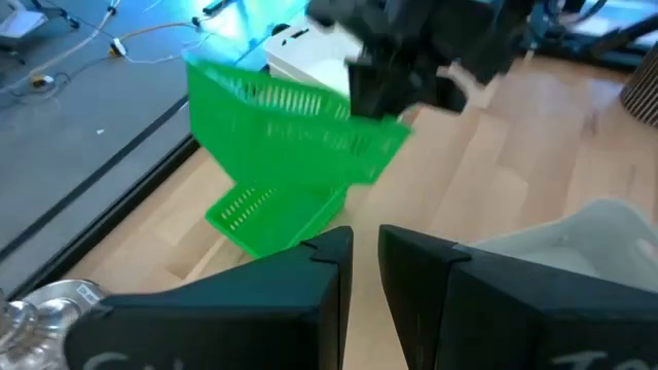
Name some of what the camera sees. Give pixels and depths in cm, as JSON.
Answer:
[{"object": "bright green basket", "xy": [298, 128], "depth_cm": 24.0}]

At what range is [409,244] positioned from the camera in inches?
3.06

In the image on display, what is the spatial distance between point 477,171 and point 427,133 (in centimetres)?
10.1

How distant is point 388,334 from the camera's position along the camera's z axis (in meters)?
0.348

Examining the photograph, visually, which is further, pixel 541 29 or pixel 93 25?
pixel 93 25

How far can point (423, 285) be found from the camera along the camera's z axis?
0.072 metres

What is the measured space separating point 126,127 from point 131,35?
1.084m

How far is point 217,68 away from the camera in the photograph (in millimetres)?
270

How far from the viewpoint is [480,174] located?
467mm

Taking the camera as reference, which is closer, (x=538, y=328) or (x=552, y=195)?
(x=538, y=328)

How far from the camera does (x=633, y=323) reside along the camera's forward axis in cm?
3.8

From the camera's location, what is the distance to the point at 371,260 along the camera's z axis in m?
0.401

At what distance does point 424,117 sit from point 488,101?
11.9 centimetres

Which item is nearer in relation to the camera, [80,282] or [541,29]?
[80,282]

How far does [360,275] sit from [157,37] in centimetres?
276.8

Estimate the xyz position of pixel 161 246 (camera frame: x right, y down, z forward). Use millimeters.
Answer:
(-227, 78, 442)

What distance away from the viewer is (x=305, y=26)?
21.08 inches

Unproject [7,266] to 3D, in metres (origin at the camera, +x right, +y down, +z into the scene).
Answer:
(-1.385, 0.338, 1.408)
